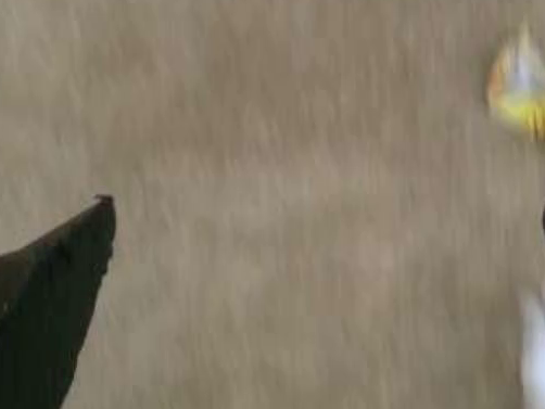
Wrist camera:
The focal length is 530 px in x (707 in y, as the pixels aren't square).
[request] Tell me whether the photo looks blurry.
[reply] Yes, the surface in the photo looks blurred.
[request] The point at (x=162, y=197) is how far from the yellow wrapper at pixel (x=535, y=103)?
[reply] 0.309 m
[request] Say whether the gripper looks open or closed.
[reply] The gripper looks open, with a wide gap to the right of the dark finger.
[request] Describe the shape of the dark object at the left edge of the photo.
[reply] Tapered, coming to a point
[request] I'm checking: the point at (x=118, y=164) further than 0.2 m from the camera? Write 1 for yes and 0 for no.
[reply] 1
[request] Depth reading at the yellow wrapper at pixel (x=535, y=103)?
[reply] 0.425 m
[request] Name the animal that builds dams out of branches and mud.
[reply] The beaver builds dams out of branches and mud.
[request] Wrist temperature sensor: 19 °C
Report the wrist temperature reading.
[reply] 19 °C
